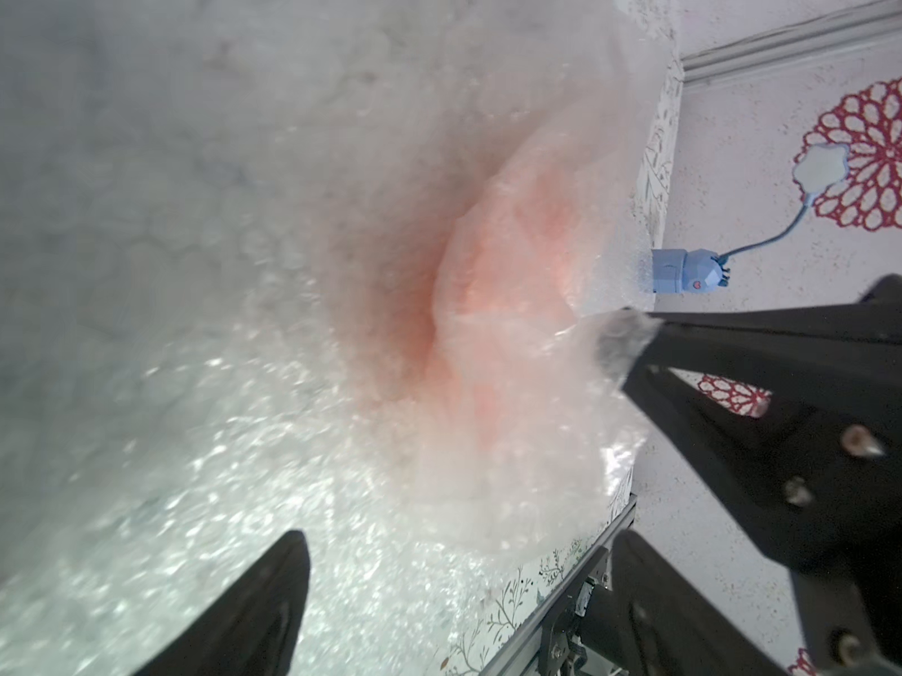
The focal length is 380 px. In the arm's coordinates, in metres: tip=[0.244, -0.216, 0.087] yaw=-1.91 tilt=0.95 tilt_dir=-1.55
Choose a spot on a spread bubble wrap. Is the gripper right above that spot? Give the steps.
Spread bubble wrap: at (185, 438)
Going straight down, the gripper lands at: (303, 456)
Error right in the picture ≈ -0.035 m
Error up in the picture ≈ 0.019 m
Picture right, in the arm's axes = (cos(yaw), sin(yaw)) = (cos(-1.91), sin(-1.91)) = (-0.333, -0.943)
Picture up, in the arm's axes = (-sin(yaw), cos(yaw)) = (0.943, -0.333)
Move = error right · picture right + error up · picture up = -0.035 · (-0.333, -0.943) + 0.019 · (0.943, -0.333) = (0.030, 0.027) m
Target = tip + move = (0.244, -0.216) + (0.030, 0.027) = (0.274, -0.189) m
Length of the move = √(0.030² + 0.027²) = 0.040 m
Lined up (within 0.02 m)? 0.040 ≥ 0.02, so no
